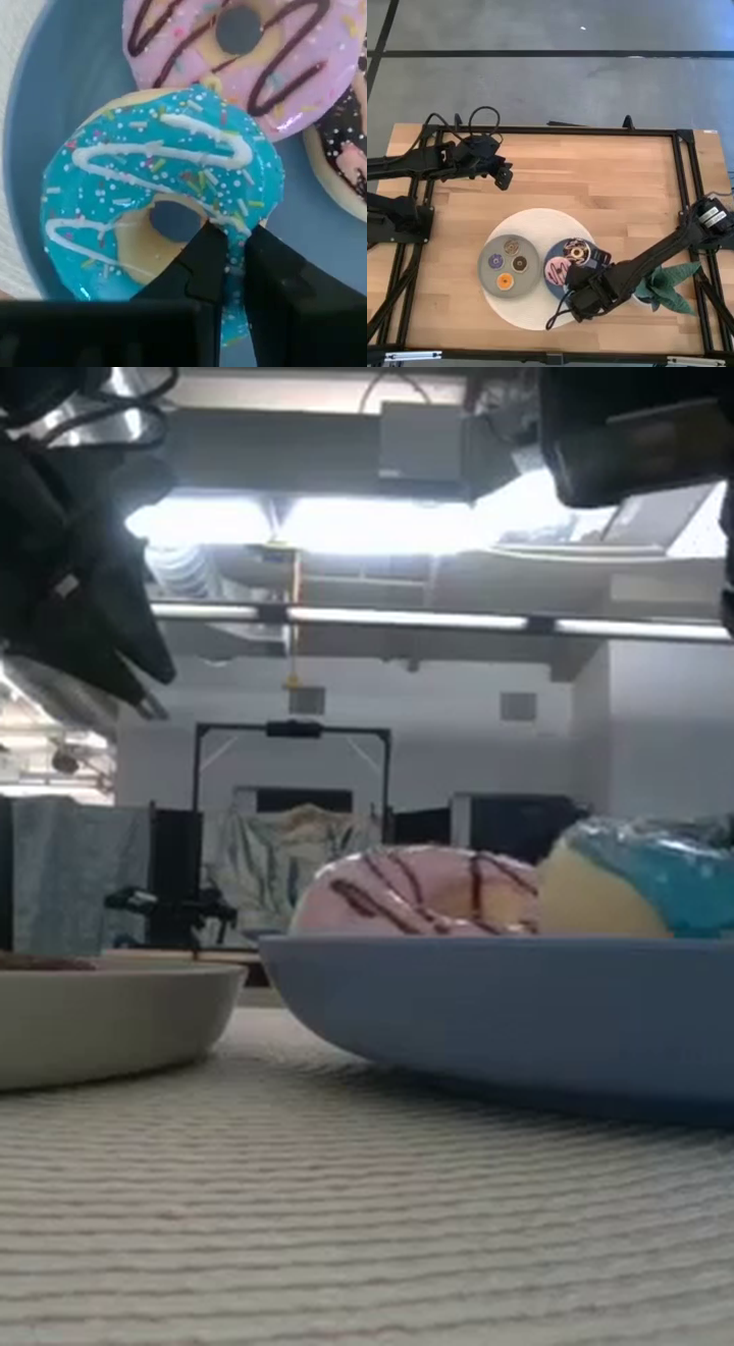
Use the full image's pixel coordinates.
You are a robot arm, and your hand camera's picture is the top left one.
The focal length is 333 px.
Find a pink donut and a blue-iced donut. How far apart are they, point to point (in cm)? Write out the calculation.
Pink donut: pixel (245, 51), depth ≈ 10.7 cm
Blue-iced donut: pixel (152, 184), depth ≈ 8.9 cm
Offset in the image plane ≈ 5.1 cm
Depth offset = 10.7 − 8.9 = 1.8 cm
Straight-line distance = √(offset in the image plane² + depth offset²) = √(5.1² + 1.8²) = 5.4 cm
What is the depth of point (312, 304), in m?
0.056
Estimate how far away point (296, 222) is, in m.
0.140
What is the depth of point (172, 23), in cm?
10.6
